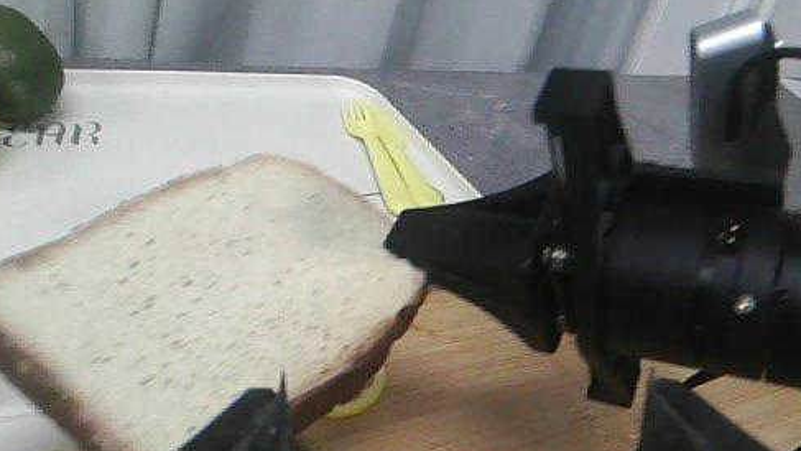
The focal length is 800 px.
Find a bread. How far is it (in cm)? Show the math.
Pixel: (249, 274)
Edges: (34, 400), (383, 235)
Apparent size = √((383 - 34)² + (400 - 235)²) = 386 px
Actual size ≈ 12.2 cm
Distance from the camera = focal length × actual size / apparent size = 800 × 12.2 / 386 = 25.3 cm
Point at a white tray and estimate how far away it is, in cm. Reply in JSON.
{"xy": [124, 134], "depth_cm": 54.7}
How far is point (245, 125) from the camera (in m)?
0.603
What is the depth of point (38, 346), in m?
0.236
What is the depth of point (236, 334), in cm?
25.1
